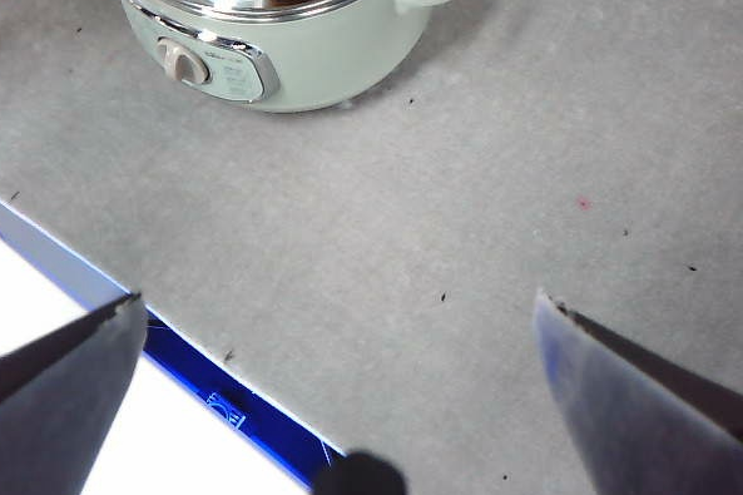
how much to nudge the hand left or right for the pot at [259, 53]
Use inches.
Left by 2.3 inches
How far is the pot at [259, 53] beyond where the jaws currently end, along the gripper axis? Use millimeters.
263 millimeters
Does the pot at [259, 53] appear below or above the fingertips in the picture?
Above
